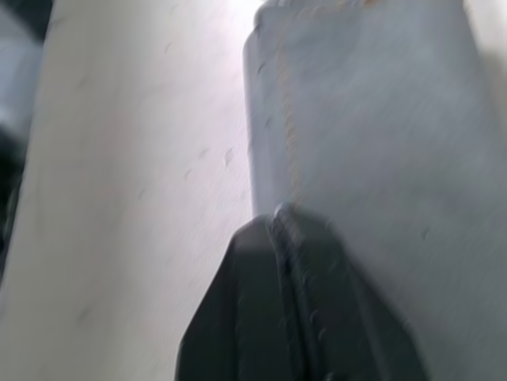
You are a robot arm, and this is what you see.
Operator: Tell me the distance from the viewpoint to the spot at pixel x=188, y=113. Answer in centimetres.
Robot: 16.0 cm
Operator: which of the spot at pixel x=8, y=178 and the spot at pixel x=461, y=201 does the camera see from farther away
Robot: the spot at pixel x=8, y=178
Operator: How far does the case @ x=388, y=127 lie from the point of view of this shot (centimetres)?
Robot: 11.2 cm
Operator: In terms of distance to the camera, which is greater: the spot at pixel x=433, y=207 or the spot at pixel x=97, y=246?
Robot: the spot at pixel x=97, y=246
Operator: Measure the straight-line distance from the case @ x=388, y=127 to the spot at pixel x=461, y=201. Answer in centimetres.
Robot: 2.2 cm
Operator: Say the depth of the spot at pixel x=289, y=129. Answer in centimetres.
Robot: 11.3 cm
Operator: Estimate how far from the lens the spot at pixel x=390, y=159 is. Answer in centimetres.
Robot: 10.9 cm
